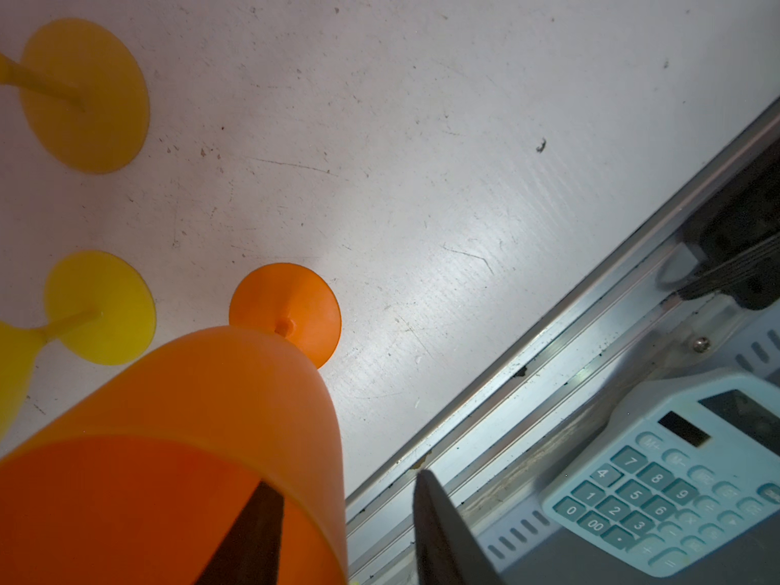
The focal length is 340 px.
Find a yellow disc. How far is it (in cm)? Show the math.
Position in the image: (93, 134)
Opposite edges: (29, 123), (139, 68)
Size in the image = √((139 - 29)² + (123 - 68)²) = 123 px
Actual size ≈ 7.4 cm
Depth = focal length · actual size / size in the image = 340 · 7.4 / 123 = 20.5 cm
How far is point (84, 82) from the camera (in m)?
0.194
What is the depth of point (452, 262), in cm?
21.4
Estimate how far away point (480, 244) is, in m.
0.211
